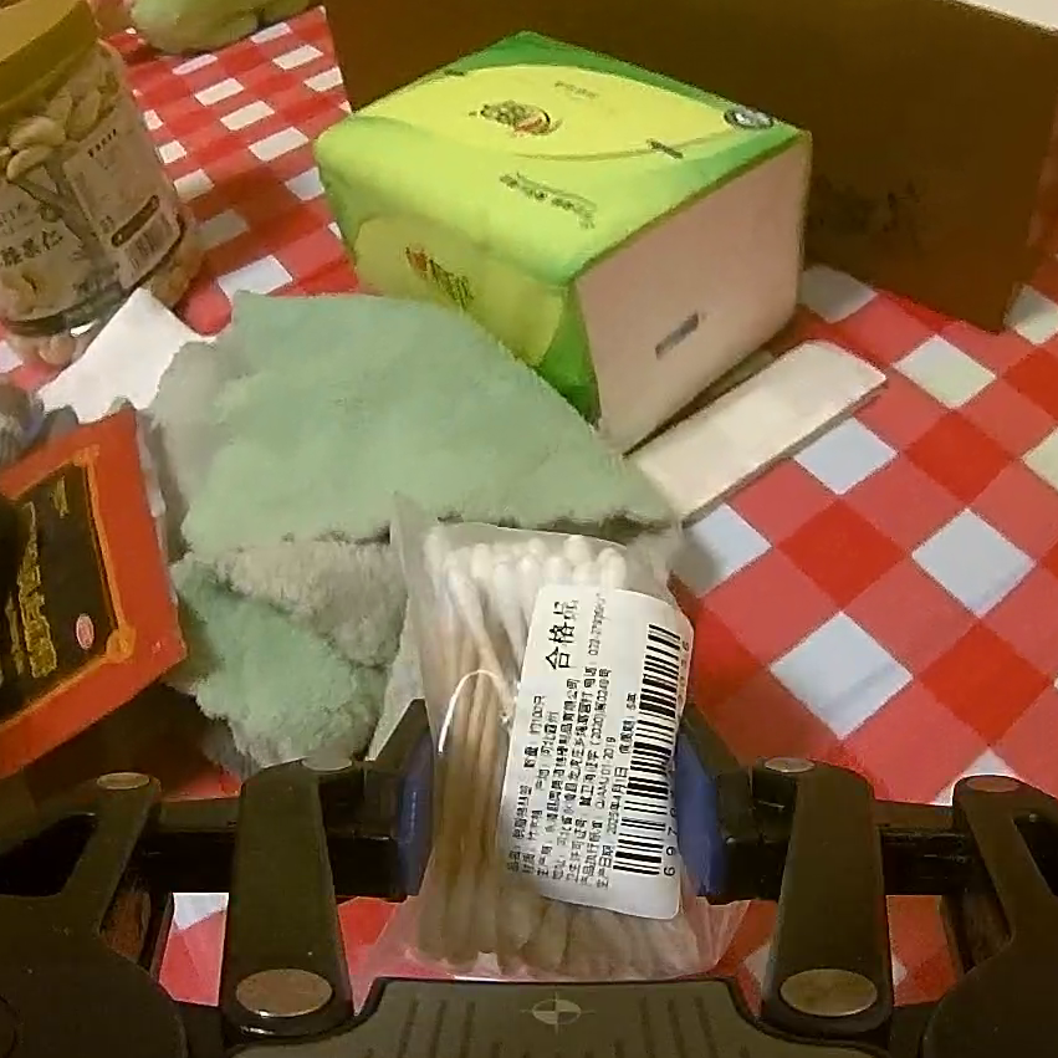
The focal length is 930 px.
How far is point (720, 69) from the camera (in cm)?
29.5
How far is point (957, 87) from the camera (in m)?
0.24
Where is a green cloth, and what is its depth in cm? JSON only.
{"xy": [297, 424], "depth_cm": 24.5}
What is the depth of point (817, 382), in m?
0.29
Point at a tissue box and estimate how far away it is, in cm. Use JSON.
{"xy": [616, 216], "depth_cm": 22.4}
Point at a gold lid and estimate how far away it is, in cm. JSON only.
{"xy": [29, 42], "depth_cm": 26.1}
